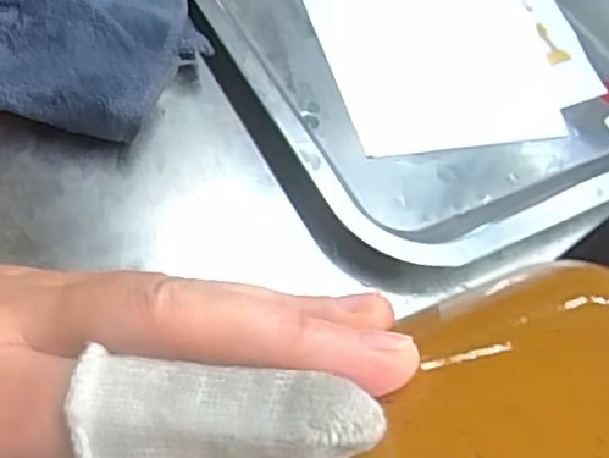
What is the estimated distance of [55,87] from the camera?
0.294m

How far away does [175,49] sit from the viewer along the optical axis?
12.86 inches

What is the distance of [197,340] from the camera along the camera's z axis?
15.4 centimetres

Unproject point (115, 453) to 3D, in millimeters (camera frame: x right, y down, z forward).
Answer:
(-39, 45, 145)

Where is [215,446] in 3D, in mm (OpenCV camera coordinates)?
(-18, 41, 141)

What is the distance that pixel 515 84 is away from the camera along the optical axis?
400 mm

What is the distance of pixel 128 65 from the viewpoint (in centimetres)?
31.0

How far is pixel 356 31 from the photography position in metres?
0.406

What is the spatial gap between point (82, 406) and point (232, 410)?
3.0 centimetres

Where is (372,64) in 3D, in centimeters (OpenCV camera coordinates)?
(3.5, -9.1, 39.8)

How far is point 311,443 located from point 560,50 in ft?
1.116

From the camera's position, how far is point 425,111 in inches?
14.92

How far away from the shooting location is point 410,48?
15.94 inches

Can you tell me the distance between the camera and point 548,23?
1.408ft

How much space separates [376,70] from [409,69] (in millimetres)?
17
